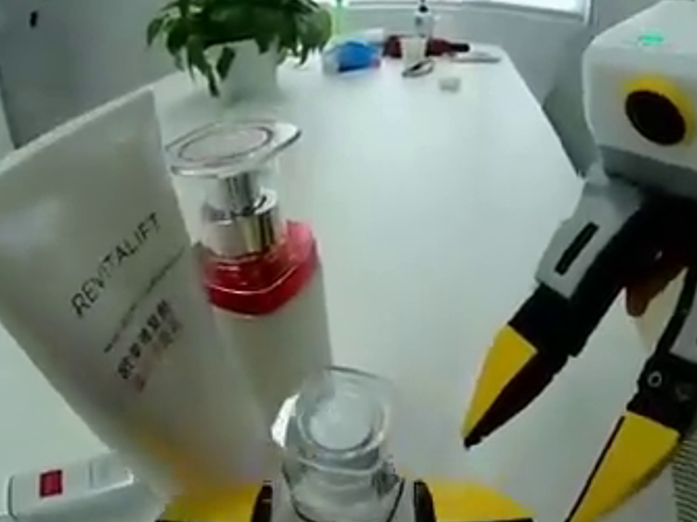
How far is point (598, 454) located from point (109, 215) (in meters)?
0.25

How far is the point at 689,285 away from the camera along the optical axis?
0.408 feet

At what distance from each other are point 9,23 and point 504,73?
3.49 m

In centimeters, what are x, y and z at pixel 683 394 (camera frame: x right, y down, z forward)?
(11.1, 4.2, 10.9)

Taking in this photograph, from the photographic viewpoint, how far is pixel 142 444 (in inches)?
3.55

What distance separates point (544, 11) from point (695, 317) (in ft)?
7.73

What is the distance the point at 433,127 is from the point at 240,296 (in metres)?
0.60

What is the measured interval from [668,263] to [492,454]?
0.433 ft

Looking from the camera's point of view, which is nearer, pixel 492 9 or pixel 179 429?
pixel 179 429

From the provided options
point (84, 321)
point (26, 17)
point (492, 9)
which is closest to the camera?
point (84, 321)

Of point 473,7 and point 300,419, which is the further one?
point 473,7

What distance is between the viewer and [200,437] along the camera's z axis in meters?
0.11

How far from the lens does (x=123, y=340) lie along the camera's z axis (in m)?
0.08

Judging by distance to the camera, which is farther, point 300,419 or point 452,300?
point 452,300

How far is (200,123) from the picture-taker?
0.76 meters

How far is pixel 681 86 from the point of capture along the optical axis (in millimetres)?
97

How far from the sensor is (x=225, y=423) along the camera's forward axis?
121mm

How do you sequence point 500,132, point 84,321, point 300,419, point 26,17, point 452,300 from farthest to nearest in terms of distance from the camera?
point 26,17
point 500,132
point 452,300
point 300,419
point 84,321

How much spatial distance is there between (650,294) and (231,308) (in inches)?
6.84

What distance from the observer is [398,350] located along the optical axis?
10.95 inches

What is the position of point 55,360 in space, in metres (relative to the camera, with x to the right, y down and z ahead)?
(-0.054, 0.018, 0.067)

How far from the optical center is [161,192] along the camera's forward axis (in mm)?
94

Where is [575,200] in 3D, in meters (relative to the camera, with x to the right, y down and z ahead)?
(0.251, -0.069, 0.440)
